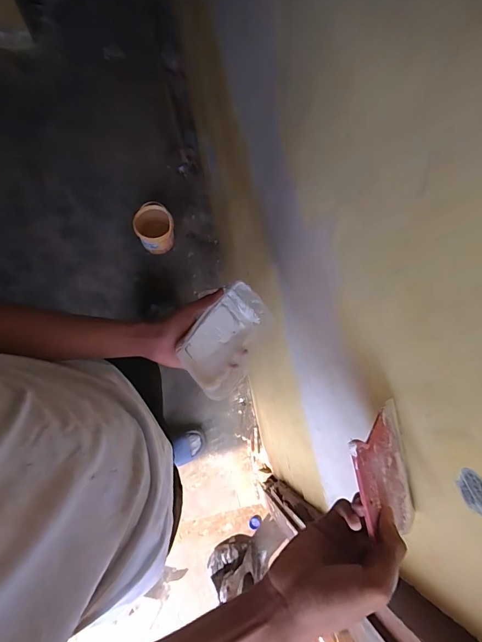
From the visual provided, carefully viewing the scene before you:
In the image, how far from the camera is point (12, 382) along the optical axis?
0.33 meters

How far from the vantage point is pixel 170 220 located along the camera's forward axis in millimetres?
1436

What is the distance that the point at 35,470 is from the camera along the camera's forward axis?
0.28 metres

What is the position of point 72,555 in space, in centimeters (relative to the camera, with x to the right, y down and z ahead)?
(-13.1, 18.2, 27.9)

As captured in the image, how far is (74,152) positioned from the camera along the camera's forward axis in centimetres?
154.5

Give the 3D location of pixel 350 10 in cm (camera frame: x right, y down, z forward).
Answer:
(19.6, -55.8, 64.6)

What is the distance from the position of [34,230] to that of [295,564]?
1.60 meters

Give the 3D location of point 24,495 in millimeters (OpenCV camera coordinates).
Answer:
(-159, 128, 263)

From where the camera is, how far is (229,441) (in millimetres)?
1383

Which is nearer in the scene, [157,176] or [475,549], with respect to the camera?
[475,549]

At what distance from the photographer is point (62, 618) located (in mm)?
255

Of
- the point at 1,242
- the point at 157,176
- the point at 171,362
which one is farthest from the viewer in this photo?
the point at 157,176

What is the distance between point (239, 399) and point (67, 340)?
1009 millimetres

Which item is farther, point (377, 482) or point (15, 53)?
point (15, 53)

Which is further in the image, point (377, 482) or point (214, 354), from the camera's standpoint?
point (214, 354)

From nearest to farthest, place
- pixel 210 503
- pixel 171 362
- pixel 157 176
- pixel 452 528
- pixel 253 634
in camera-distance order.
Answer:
pixel 253 634 → pixel 452 528 → pixel 171 362 → pixel 210 503 → pixel 157 176

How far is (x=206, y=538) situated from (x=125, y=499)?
1113 mm

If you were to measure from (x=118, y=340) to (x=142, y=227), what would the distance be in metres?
1.05

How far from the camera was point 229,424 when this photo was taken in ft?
4.58

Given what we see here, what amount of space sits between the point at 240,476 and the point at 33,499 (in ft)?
3.85

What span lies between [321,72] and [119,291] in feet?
3.60

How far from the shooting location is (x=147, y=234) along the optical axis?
1435 mm

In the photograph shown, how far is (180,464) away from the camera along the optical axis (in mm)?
1304
